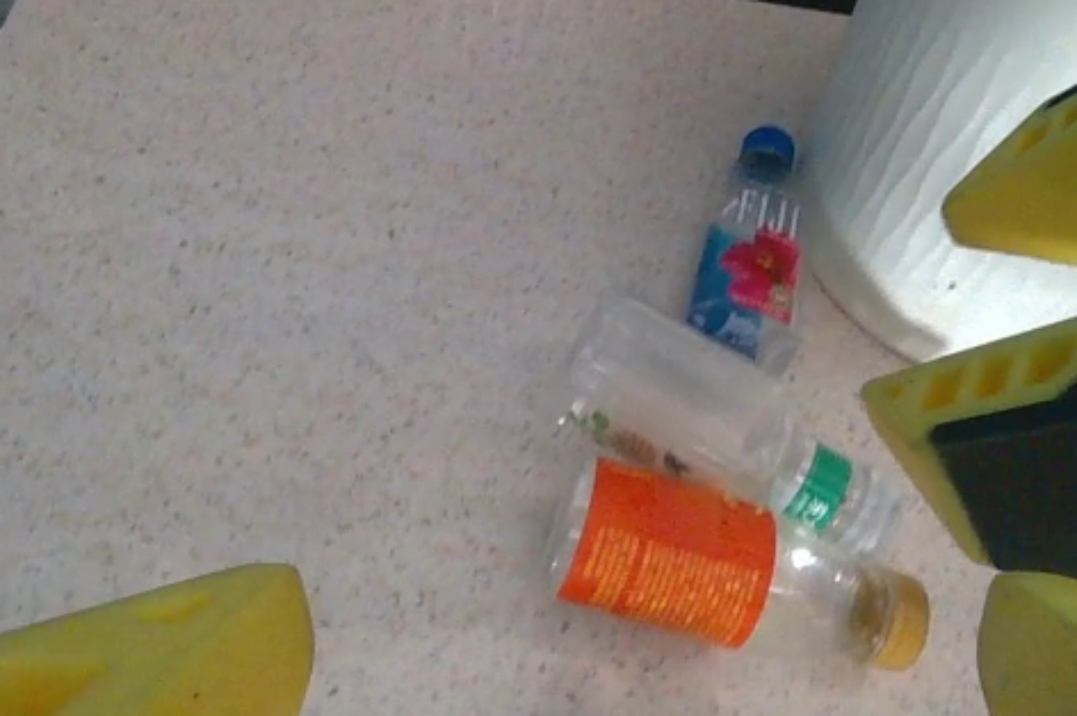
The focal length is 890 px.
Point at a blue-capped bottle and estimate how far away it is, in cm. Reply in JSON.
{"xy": [745, 297], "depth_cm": 41.5}
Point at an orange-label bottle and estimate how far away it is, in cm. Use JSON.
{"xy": [678, 555], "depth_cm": 33.1}
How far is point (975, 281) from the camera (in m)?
0.42
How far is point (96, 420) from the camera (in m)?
0.37
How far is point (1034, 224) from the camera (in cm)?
22.1
